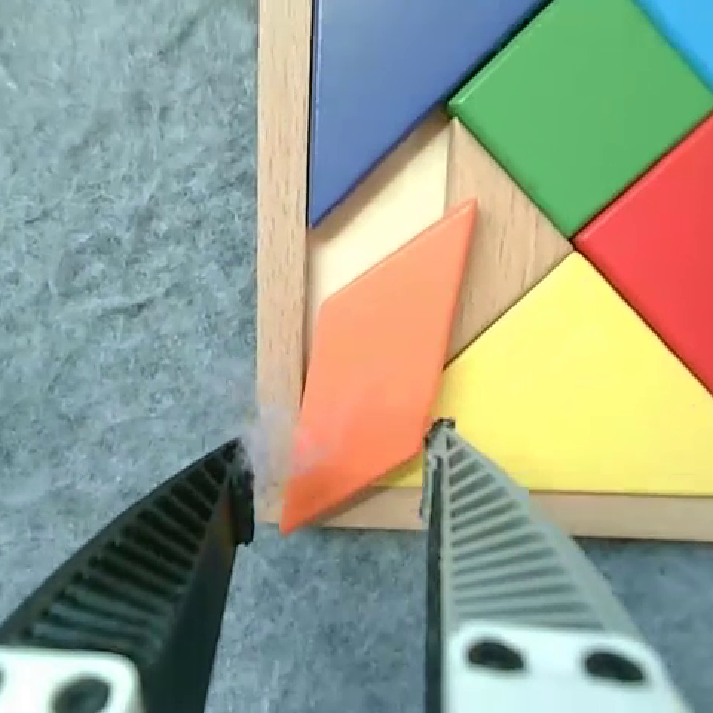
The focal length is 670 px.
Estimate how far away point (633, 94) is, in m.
0.124
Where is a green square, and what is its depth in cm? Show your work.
Position in the image: (581, 98)
Edges: (520, 33), (646, 172)
Span in the image = √((646 − 520)² + (172 − 33)²) = 188 px
Real span ≈ 3.5 cm
Distance = focal length × real span ÷ span in the image = 670 × 3.5 ÷ 188 = 12.5 cm
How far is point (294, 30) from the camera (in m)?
0.129
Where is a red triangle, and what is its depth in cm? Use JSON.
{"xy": [692, 297], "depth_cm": 12.9}
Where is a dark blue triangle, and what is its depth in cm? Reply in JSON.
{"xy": [397, 76], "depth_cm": 12.9}
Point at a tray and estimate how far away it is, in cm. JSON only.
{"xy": [281, 178], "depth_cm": 13.4}
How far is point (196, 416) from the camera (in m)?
0.152
